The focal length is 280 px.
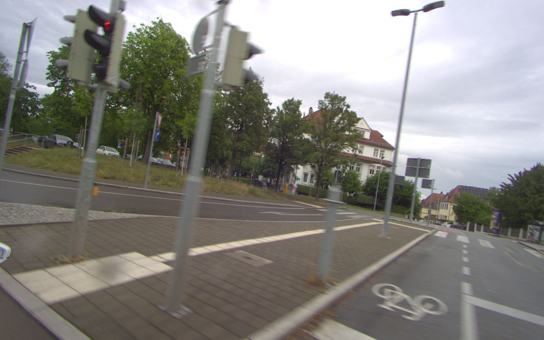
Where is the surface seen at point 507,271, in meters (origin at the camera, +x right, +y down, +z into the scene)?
(6.42, 2.49, 7.68)

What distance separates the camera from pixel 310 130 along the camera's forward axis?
2521 cm

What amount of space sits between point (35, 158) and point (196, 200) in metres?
19.8

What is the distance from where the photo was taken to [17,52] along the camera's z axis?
5.73 m

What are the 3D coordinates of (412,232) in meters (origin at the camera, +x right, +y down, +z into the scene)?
(6.46, 2.43, 12.96)

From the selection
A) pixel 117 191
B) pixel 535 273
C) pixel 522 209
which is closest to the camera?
pixel 535 273

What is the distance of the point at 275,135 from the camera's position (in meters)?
27.0

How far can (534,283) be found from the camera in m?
6.76

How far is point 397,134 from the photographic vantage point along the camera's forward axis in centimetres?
1000

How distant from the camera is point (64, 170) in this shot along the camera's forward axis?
15.8 metres

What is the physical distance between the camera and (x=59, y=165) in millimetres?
16239

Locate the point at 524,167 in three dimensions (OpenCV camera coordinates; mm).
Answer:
(35752, -1362, 39728)

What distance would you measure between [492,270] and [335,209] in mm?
6356

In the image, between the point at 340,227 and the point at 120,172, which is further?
the point at 120,172

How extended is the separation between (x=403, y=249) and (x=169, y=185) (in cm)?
1278

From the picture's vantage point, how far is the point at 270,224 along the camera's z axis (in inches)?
340

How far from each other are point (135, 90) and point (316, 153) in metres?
14.2

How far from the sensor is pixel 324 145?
22436mm

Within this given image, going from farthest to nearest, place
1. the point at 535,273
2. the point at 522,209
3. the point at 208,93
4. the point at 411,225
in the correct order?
the point at 522,209 > the point at 411,225 > the point at 535,273 > the point at 208,93

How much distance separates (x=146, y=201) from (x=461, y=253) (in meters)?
11.2

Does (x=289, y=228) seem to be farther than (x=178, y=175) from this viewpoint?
No

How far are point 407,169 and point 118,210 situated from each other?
62.7 feet

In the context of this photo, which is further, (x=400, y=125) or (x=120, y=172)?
(x=120, y=172)
